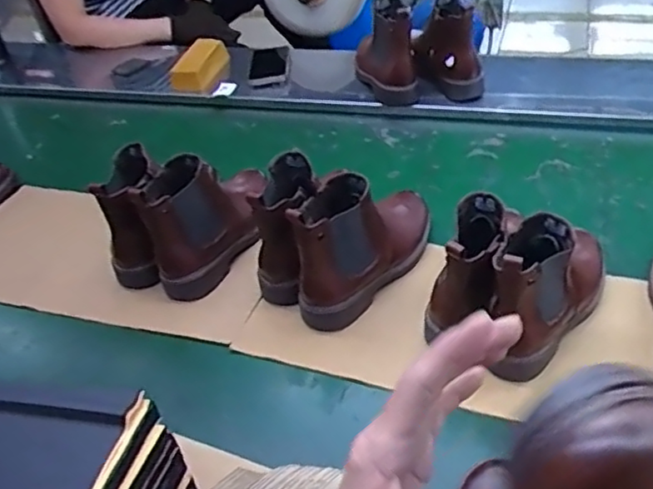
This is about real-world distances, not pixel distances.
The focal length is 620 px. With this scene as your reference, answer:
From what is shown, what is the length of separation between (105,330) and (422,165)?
54.4 cm

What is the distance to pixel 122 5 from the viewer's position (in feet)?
5.486

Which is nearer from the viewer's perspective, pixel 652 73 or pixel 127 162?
pixel 127 162

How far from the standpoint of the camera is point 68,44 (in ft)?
5.387

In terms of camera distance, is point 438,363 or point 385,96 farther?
point 385,96

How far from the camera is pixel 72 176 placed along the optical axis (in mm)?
1275

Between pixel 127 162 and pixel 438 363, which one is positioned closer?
pixel 438 363

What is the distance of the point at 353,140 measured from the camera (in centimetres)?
112.0

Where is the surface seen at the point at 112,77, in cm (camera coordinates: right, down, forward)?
(-49.7, -38.8, 146.9)

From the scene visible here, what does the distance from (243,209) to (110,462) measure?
48.2cm

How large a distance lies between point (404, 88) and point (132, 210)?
567 mm

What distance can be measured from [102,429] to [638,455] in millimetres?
404

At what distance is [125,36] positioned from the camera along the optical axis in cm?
156.7

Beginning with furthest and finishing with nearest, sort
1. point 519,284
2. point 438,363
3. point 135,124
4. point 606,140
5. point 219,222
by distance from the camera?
point 135,124, point 606,140, point 219,222, point 519,284, point 438,363

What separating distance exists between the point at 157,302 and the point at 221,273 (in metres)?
0.093

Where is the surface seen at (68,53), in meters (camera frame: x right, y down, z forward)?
(-0.638, -0.474, 1.575)

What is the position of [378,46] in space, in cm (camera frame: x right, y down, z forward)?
(9.6, -36.3, 114.1)

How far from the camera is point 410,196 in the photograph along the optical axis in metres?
0.880

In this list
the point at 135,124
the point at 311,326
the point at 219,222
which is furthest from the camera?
the point at 135,124

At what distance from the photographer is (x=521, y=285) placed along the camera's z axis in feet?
1.999

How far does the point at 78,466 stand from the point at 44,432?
0.051 m

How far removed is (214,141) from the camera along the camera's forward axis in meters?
1.211

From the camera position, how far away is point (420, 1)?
74.24 inches
